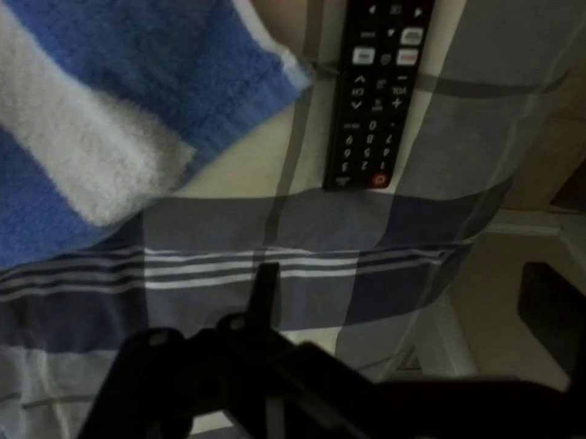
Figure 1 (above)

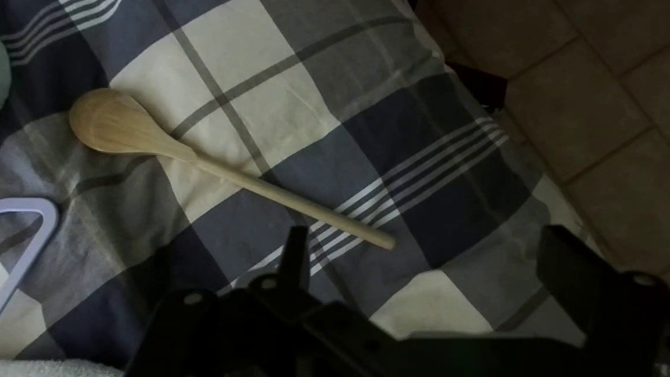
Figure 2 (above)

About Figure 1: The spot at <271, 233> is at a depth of 299 millimetres.
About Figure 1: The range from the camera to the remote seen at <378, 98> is 232 millimetres.
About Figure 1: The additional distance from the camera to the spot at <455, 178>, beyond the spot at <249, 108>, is 75 millimetres.
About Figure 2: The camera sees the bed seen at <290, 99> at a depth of 384 millimetres.
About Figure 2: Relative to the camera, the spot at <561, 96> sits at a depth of 1129 millimetres.
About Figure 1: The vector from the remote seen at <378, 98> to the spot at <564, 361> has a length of 153 millimetres.
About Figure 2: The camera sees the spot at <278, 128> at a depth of 379 millimetres.
